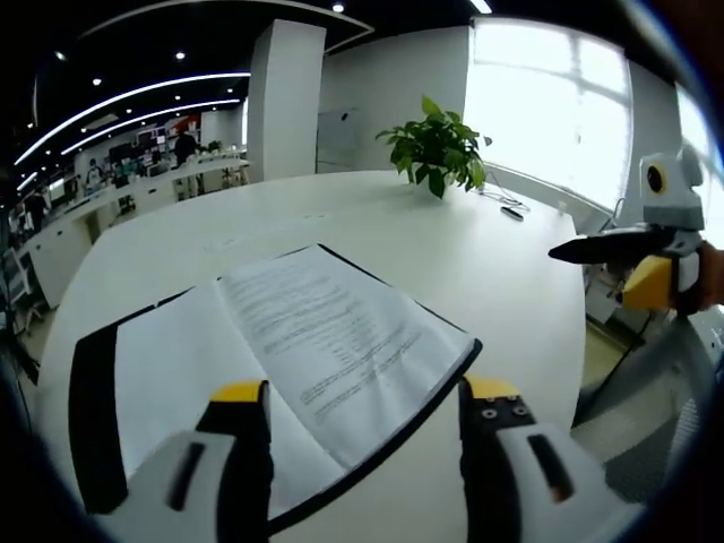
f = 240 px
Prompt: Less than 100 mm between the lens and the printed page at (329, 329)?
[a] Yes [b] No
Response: b

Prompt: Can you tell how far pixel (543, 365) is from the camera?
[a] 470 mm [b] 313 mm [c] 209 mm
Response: c

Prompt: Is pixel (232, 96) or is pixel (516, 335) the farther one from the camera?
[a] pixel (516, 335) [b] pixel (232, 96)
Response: b

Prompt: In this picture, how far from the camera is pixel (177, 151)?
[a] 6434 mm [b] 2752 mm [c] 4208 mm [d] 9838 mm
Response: b

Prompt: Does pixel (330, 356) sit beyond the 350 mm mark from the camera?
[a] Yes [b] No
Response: b

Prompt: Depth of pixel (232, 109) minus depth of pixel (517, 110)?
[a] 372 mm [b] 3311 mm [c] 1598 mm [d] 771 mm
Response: b

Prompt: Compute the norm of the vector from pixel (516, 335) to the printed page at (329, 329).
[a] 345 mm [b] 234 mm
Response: b

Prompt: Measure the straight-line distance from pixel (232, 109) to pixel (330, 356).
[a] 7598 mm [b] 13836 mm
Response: a

